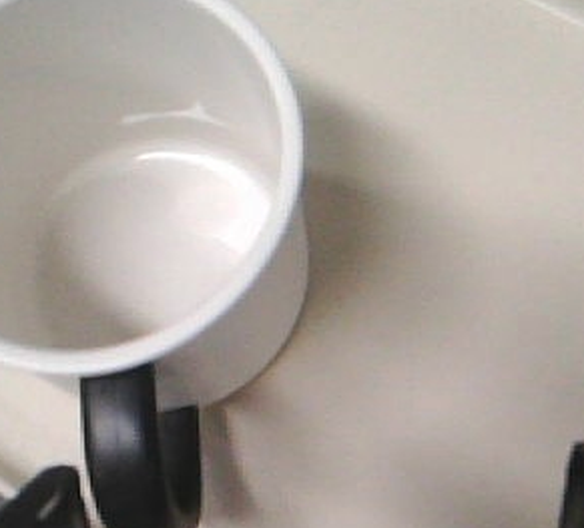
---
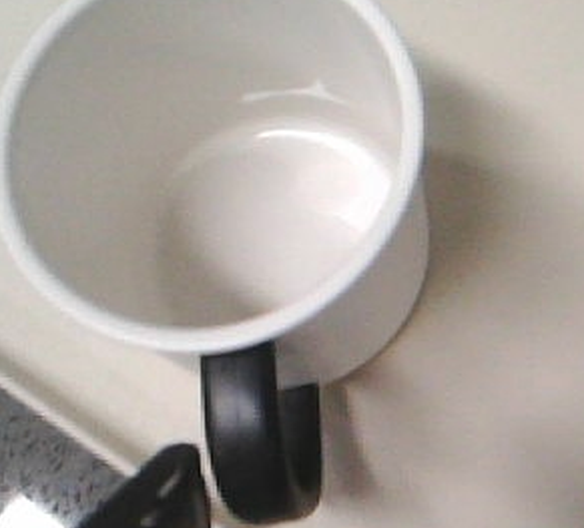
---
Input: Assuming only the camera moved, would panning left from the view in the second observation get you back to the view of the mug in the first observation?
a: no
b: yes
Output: a
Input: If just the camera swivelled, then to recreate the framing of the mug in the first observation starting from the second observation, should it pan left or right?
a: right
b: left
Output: a
